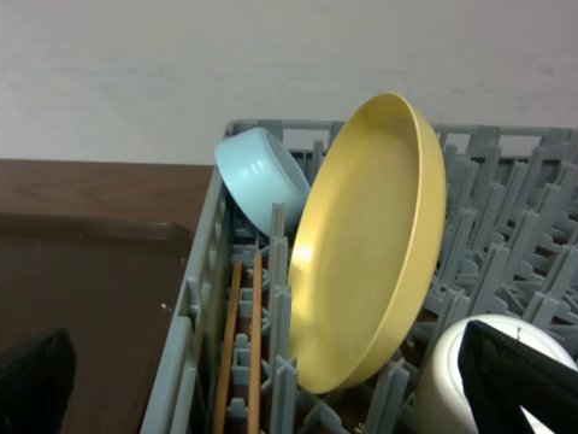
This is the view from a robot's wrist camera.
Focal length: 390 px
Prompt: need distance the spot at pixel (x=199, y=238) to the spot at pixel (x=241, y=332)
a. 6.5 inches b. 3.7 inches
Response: b

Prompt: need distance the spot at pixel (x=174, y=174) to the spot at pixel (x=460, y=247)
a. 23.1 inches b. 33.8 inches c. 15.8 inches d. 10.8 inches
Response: c

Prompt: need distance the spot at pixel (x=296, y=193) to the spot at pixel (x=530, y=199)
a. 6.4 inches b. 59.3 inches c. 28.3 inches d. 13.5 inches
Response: d

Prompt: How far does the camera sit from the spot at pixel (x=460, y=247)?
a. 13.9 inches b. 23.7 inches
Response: a

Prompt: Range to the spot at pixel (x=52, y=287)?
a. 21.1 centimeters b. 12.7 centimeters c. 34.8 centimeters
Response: c

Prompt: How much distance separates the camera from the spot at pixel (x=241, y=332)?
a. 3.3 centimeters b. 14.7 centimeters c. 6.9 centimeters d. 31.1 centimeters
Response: d

